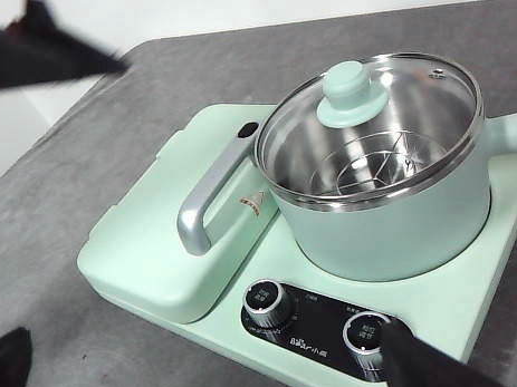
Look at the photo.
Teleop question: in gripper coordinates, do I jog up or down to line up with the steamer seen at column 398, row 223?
down
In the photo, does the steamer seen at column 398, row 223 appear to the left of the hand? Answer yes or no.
No.
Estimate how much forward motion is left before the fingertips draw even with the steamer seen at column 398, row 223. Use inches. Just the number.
7.9
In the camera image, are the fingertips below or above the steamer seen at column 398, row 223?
Below.
